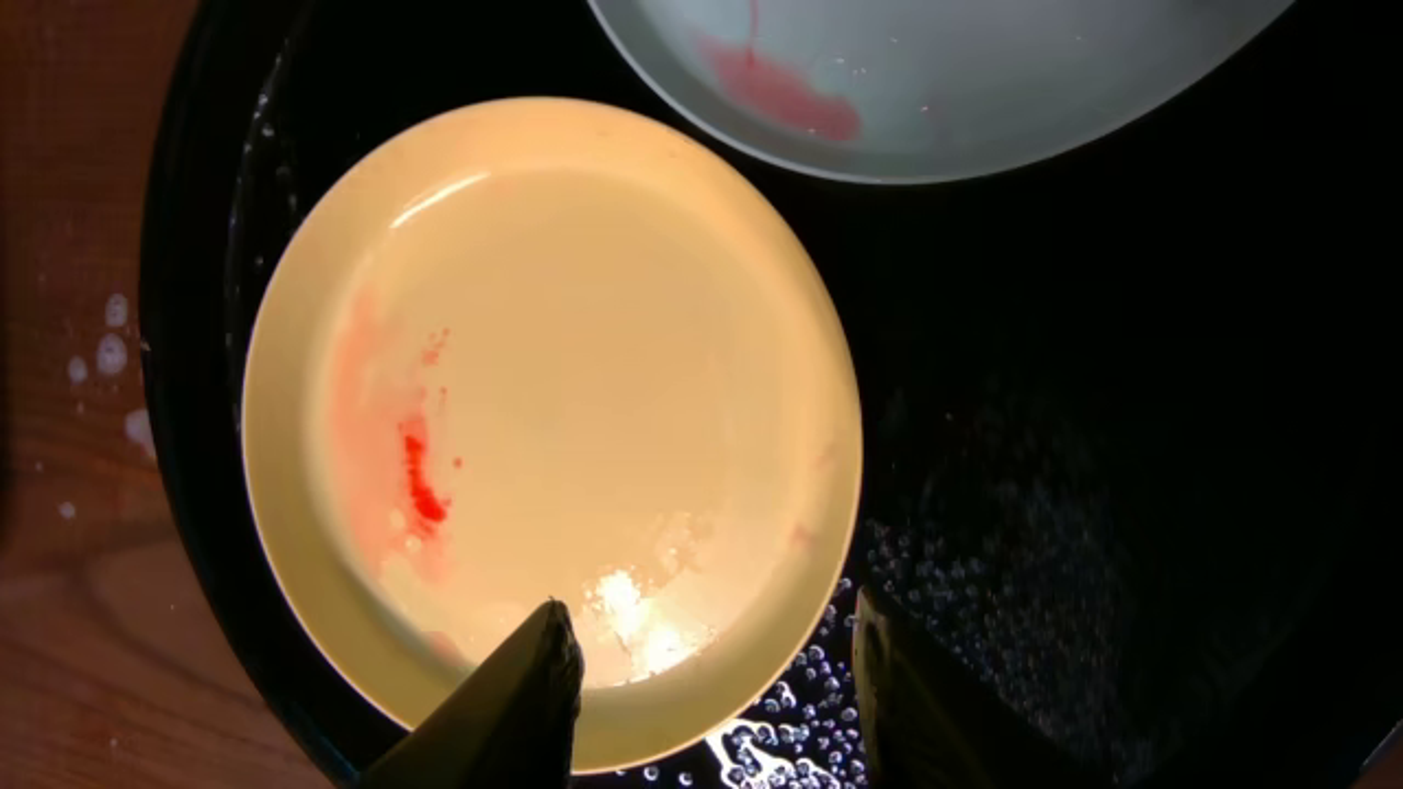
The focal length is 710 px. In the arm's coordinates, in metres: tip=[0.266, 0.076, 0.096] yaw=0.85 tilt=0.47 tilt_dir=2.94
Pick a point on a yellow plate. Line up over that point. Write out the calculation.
Yellow plate: at (568, 375)
Going straight down, the gripper lands at: (786, 516)
Gap right in the image ≈ -0.064 m
Gap up in the image ≈ 0.037 m
Image right, in the arm's axes = (cos(yaw), sin(yaw)) = (cos(0.85), sin(0.85)) = (0.660, 0.751)
Image up, in the arm's axes = (-sin(yaw), cos(yaw)) = (-0.751, 0.660)
Move = gap right × image right + gap up × image up = -0.064 × (0.660, 0.751) + 0.037 × (-0.751, 0.660) = (-0.070, -0.024) m
Goal = tip + move = (0.266, 0.076) + (-0.070, -0.024) = (0.196, 0.052) m
Distance to move = √((-0.070)² + (-0.024)²) = 0.074 m
Lined up to begin with (within 0.02 m)? 0.074 ≥ 0.02, so no
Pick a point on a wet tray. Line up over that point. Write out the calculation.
Wet tray: at (1097, 439)
Going straight down, the gripper lands at: (786, 516)
Gap right in the image ≈ 0.075 m
Gap up in the image ≈ 0.022 m
Image right, in the arm's axes = (cos(yaw), sin(yaw)) = (cos(0.85), sin(0.85)) = (0.660, 0.751)
Image up, in the arm's axes = (-sin(yaw), cos(yaw)) = (-0.751, 0.660)
Move = gap right × image right + gap up × image up = 0.075 × (0.660, 0.751) + 0.022 × (-0.751, 0.660) = (0.033, 0.071) m
Goal = tip + move = (0.266, 0.076) + (0.033, 0.071) = (0.299, 0.147) m
Distance to move = √(0.033² + 0.071²) = 0.078 m
Lined up to begin with (within 0.02 m)? 0.078 ≥ 0.02, so no
